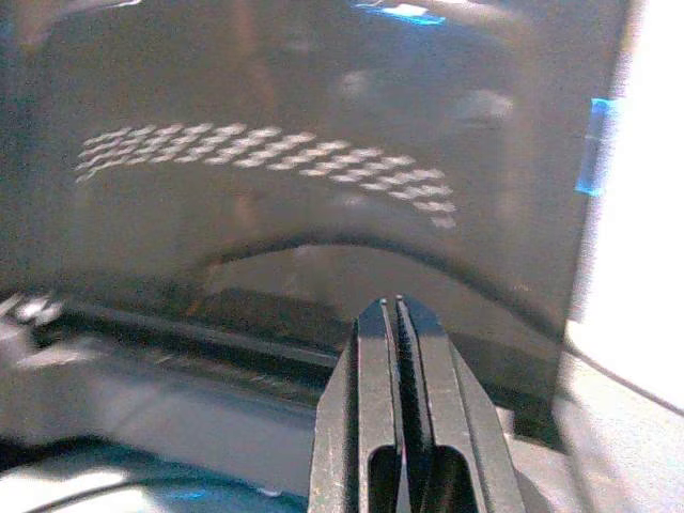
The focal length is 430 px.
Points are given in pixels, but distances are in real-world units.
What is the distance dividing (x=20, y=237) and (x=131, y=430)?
0.530ft

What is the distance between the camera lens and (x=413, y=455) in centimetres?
7.4

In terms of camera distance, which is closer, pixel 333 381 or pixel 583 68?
pixel 333 381

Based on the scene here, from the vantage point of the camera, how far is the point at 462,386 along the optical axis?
8.0 centimetres

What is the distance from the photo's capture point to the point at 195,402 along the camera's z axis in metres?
0.277

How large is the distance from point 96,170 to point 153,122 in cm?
5.8

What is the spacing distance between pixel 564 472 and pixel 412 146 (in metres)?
0.180

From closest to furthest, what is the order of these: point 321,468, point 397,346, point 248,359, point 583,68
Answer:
point 321,468 → point 397,346 → point 583,68 → point 248,359

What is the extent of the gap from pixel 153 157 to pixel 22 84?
0.119 metres

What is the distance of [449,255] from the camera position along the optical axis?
0.809 feet

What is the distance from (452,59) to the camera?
0.242 metres

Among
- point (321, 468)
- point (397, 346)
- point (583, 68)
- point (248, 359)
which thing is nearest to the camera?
point (321, 468)

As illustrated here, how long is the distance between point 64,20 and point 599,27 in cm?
33.7

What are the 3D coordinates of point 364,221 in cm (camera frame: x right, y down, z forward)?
(1.3, -1.5, 25.5)

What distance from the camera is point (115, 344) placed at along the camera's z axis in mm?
304

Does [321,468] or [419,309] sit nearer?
[321,468]

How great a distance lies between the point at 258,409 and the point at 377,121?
187 millimetres

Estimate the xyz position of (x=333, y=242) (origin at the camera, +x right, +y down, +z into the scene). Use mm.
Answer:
(-5, -3, 261)

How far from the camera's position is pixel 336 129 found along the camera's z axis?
254 mm

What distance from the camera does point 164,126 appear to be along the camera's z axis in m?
0.273

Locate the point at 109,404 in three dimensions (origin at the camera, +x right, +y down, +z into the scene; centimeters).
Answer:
(-15.9, 10.8, 29.6)

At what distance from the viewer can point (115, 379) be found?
29.1 cm

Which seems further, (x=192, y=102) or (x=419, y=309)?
(x=192, y=102)
